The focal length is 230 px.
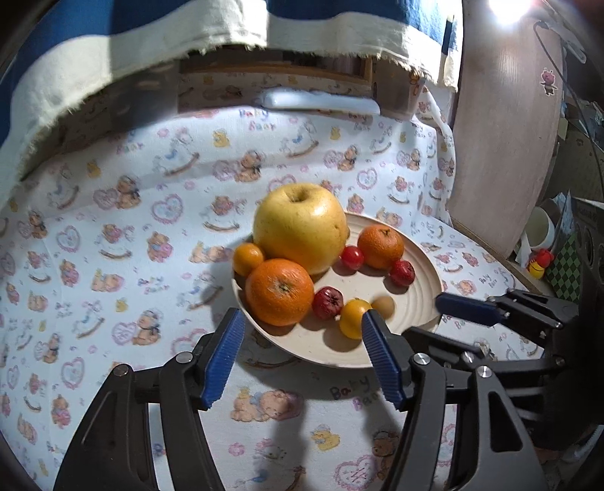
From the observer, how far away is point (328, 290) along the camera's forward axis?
0.18m

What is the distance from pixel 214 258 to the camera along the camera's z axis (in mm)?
239

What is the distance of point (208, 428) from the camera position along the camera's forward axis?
11.0 centimetres

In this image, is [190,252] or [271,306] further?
[190,252]

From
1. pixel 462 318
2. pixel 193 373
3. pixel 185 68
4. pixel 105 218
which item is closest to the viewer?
pixel 193 373

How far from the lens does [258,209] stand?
19.6cm

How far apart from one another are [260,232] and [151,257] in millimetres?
137

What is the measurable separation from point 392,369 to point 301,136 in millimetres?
236

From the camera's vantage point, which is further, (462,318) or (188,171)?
(188,171)

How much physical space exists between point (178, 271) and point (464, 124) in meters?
0.50

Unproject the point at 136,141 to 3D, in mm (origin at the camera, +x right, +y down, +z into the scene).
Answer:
(-149, -101, 154)

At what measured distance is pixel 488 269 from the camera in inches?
10.61

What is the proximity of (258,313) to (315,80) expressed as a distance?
1.209 feet

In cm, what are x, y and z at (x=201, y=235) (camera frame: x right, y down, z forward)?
(-11.2, -1.8, 24.3)

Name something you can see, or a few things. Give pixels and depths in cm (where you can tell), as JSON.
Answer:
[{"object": "cup", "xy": [540, 227]}, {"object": "wooden panel", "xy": [506, 132]}, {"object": "cherry tomato", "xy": [352, 258], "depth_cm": 21.9}, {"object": "cream plate", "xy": [412, 302], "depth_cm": 20.1}, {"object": "big yellow apple", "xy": [300, 227], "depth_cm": 17.4}]

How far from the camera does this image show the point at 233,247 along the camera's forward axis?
0.25 m

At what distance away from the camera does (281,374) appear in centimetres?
14.9

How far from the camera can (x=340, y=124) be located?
24.3 centimetres
